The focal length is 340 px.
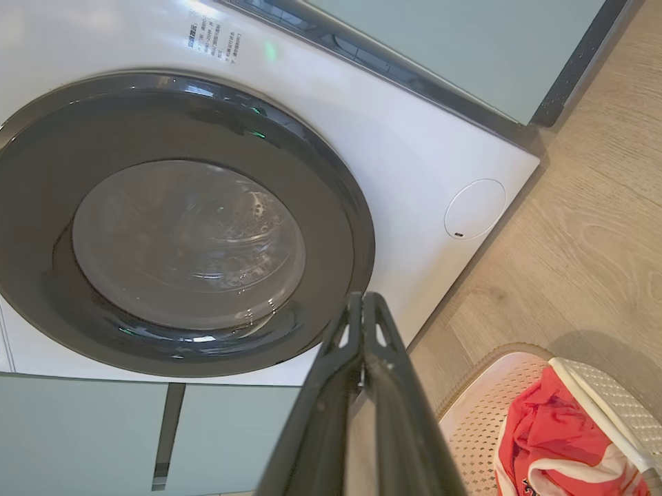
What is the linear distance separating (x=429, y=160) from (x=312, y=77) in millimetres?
194

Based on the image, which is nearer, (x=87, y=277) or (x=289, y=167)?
(x=289, y=167)

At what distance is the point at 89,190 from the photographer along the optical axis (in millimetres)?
419

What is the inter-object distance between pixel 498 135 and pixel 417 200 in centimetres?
15.1

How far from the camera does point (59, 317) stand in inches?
19.40

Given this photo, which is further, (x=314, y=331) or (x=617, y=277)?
(x=314, y=331)

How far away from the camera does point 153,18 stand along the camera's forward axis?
332 mm

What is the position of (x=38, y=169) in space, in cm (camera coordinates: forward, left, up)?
(38.0, 31.8, 8.5)

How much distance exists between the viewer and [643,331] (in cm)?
36.3

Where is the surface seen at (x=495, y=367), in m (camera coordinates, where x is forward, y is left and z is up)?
(0.396, -0.199, -0.146)

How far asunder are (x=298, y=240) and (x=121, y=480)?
31.35 inches

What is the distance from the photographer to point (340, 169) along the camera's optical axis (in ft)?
1.345

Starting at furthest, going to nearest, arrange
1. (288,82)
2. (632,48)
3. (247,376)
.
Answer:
1. (247,376)
2. (632,48)
3. (288,82)

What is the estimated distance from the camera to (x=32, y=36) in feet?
1.064

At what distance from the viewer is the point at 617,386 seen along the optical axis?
0.333 metres

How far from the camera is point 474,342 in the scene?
59.6 cm

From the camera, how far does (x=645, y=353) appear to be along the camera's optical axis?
1.174 ft

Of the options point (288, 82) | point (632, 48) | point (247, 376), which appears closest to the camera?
point (288, 82)

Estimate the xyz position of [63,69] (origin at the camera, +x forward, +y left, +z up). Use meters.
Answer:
(0.343, 0.265, 0.178)

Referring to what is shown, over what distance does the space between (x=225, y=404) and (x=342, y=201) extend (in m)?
0.542

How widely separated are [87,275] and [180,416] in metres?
0.391

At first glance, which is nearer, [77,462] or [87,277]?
[87,277]

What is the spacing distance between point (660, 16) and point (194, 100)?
0.625 meters
